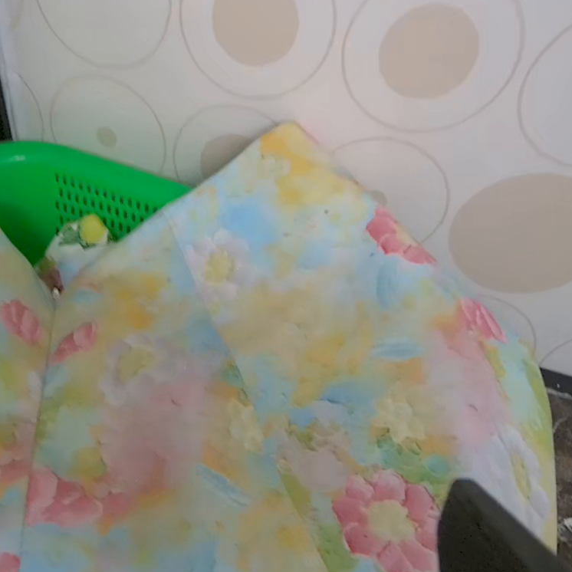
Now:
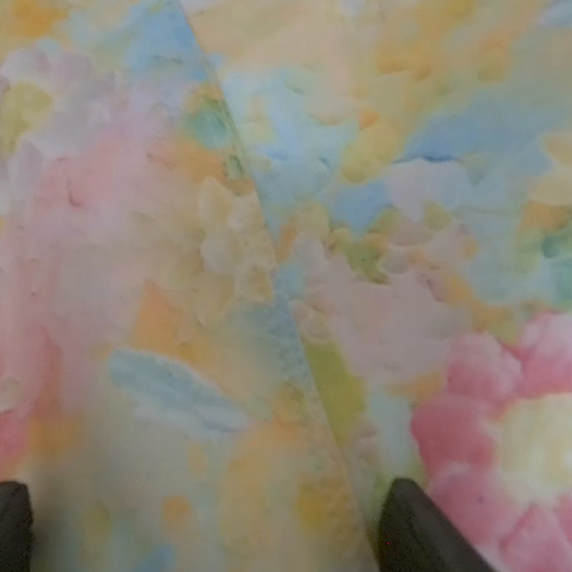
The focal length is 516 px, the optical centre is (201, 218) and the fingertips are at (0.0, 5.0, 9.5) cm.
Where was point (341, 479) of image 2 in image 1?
[300, 526]
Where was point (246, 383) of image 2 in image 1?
[251, 486]
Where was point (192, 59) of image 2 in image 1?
[221, 347]
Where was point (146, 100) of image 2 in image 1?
[202, 362]
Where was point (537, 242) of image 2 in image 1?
[374, 441]
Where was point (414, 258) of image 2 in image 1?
[326, 441]
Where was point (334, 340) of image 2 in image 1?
[293, 472]
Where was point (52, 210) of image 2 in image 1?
[162, 404]
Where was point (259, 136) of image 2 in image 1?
[253, 382]
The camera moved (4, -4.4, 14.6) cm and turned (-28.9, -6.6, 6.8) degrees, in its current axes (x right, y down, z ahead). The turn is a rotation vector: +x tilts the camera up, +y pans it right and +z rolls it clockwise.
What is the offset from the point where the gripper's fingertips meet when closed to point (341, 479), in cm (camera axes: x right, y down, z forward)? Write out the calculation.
Same point in image 1: (300, 526)
Lens distortion: small, but non-square pixels can throw off triangulation
Depth by eye: about 8.9 cm
Right of the camera: about 2.4 cm
Down from the camera: about 4.2 cm
Offset = (right, down, depth) - fingertips = (2.4, 4.2, 8.9) - (0.0, 5.0, 9.5) = (2.4, -0.8, -0.6) cm
Between the fingers? maybe
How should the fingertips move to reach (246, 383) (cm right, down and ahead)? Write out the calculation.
Same point in image 1: (251, 486)
Lens distortion: small, but non-square pixels can throw off triangulation
Depth by eye: about 9.5 cm
Right of the camera: about 0.8 cm
Down from the camera: about 2.8 cm
Offset = (right, down, depth) - fingertips = (0.8, 2.8, 9.5) - (0.0, 5.0, 9.5) = (0.8, -2.2, 0.0) cm
Between the fingers? no
